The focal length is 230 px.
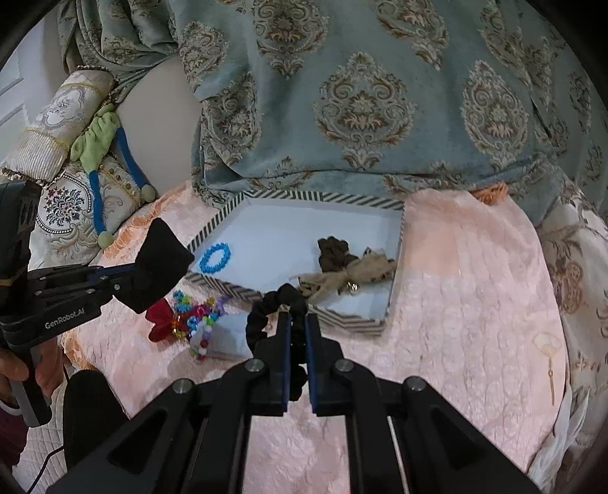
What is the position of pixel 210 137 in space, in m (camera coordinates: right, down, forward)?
(-0.207, -0.304, 0.496)

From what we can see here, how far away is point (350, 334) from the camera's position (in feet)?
0.81

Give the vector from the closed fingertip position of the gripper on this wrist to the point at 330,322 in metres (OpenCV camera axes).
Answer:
(0.040, 0.032, 0.121)

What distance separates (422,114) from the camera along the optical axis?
331 mm

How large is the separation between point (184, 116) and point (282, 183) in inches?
16.59

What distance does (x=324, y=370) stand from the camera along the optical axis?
0.259ft

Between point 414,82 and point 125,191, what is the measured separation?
0.99 meters

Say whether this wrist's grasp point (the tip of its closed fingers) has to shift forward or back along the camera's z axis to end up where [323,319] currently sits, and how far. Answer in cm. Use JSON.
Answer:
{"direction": "forward", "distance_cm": 12.4}

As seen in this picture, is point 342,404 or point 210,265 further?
point 210,265

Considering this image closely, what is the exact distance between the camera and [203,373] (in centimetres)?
24.6

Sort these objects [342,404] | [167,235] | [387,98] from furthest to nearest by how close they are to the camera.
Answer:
[387,98] > [167,235] > [342,404]

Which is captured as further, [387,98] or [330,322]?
[387,98]

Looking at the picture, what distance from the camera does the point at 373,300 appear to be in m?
0.27

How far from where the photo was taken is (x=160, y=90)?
0.53m

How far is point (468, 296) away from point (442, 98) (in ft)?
1.18

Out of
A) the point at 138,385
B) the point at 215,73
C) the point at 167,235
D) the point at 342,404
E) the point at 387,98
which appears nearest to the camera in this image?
the point at 342,404

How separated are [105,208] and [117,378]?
2.274ft

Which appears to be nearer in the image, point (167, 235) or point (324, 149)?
point (167, 235)

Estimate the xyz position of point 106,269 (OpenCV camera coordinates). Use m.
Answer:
(-0.161, 0.008, 0.153)

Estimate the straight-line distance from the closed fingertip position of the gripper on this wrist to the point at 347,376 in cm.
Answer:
6.0

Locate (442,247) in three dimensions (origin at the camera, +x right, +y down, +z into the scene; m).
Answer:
(0.226, -0.019, 0.303)

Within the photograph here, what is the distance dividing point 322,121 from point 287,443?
20.90 inches

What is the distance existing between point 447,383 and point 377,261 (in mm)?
168

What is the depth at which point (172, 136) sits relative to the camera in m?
0.63

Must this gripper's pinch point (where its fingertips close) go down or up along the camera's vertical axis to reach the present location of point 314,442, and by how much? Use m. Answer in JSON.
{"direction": "down", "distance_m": 0.133}

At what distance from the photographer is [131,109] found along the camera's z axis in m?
0.60

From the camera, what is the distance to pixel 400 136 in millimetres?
378
